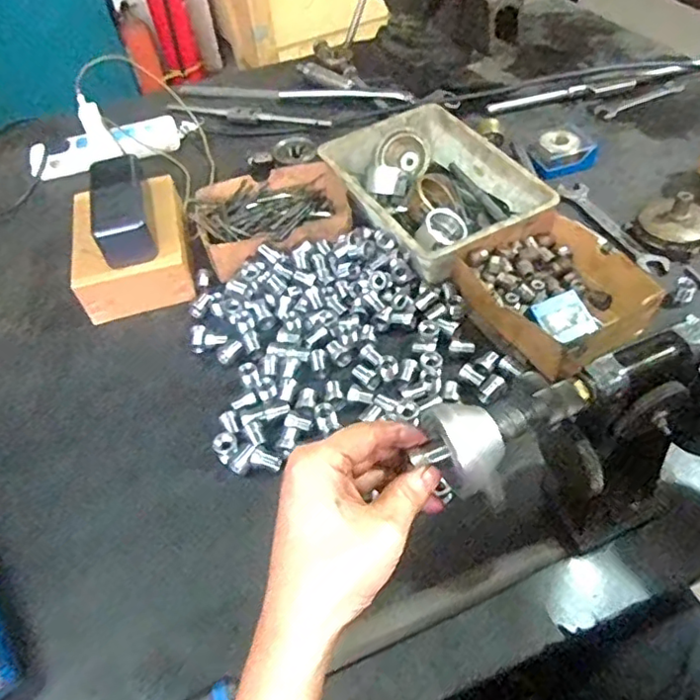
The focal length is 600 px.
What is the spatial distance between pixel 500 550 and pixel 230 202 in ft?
1.631

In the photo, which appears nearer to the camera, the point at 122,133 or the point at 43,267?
the point at 43,267

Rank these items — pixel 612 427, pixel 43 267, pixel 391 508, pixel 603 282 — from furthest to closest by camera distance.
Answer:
1. pixel 43 267
2. pixel 603 282
3. pixel 612 427
4. pixel 391 508

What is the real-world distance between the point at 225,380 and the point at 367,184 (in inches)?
11.40

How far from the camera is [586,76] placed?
893 mm

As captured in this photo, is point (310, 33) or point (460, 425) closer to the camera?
point (460, 425)

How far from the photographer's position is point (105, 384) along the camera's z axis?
2.021 feet

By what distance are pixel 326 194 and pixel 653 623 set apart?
0.578m

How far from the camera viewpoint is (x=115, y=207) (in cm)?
62.0

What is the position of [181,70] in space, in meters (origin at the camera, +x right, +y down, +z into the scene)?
(-0.636, -1.053, 2.248)

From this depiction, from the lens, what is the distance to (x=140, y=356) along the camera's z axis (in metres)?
0.635

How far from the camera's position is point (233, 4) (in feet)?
6.858

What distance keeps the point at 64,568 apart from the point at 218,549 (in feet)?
0.407

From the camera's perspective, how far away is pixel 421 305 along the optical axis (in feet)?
2.039

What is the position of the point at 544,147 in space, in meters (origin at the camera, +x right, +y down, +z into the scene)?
(0.250, -0.260, 0.766)

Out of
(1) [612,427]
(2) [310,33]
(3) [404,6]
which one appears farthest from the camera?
(2) [310,33]

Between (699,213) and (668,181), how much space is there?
0.157 m

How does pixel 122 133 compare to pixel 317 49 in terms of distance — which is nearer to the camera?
pixel 122 133

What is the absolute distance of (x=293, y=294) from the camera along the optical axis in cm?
63.7

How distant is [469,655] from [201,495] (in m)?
0.248

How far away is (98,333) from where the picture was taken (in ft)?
2.166

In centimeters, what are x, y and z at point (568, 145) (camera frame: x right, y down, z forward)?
(28.1, -26.3, 76.8)

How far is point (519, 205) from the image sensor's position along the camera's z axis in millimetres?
677
